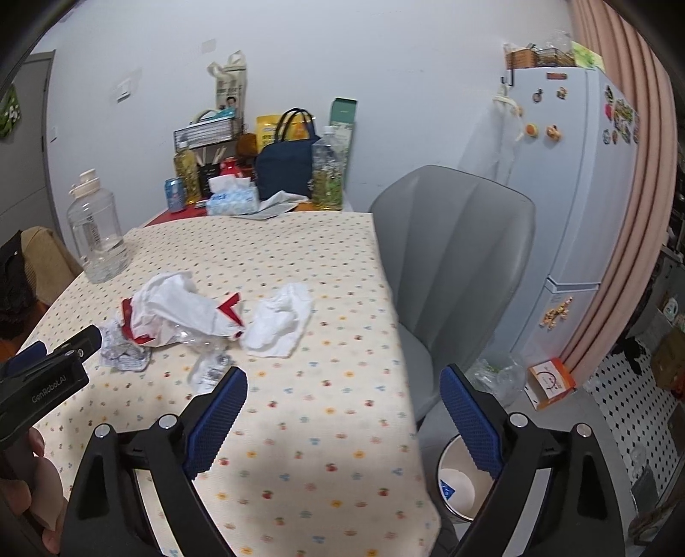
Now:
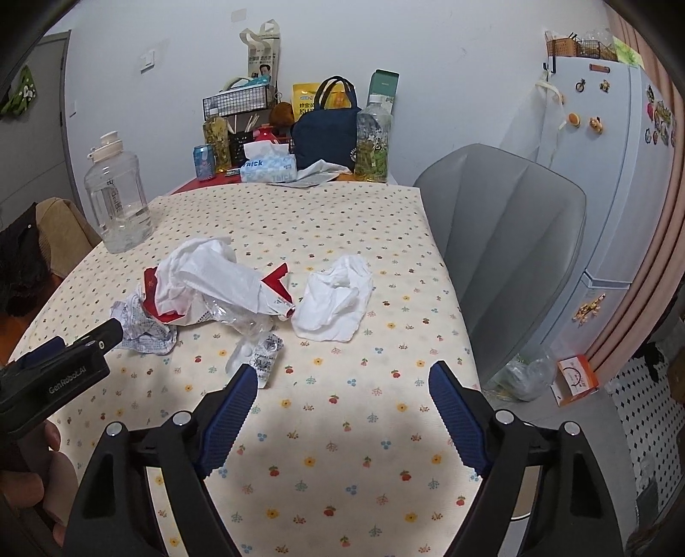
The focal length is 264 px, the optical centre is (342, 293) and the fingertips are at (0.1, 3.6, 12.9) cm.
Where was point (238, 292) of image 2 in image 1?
[195, 318]
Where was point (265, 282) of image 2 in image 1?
[220, 309]
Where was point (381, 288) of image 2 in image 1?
[321, 311]
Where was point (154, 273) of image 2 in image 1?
[130, 303]
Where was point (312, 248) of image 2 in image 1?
[265, 277]
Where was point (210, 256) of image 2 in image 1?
[173, 289]
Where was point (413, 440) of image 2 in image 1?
[338, 438]
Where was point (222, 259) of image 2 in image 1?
[183, 291]
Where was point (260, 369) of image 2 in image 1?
[213, 379]
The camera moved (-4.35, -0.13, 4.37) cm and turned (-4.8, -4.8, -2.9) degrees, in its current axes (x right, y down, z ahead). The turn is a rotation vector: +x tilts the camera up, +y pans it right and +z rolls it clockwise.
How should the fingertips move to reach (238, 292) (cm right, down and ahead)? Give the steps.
Same point in image 1: (195, 318)
Lens distortion: too large to triangulate
Depth ≈ 21.3 cm
Right of the camera ≈ -8.9 cm
Down from the camera ≈ -0.1 cm
From the fingertips = (right, down, depth) - fingertips = (-8.9, -0.1, 21.3) - (0.1, 3.6, 12.9) = (-9.0, -3.7, 8.4) cm
If I closed now, would that point be between the fingertips? no
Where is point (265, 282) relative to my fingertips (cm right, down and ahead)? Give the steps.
Same point in image 1: (220, 309)
Lens distortion: too large to triangulate
Depth ≈ 25.6 cm
Right of the camera ≈ -7.7 cm
Down from the camera ≈ -1.1 cm
From the fingertips = (right, down, depth) - fingertips = (-7.7, -1.1, 25.6) - (0.1, 3.6, 12.9) = (-7.8, -4.7, 12.7) cm
If I closed now, would that point be between the fingertips? no
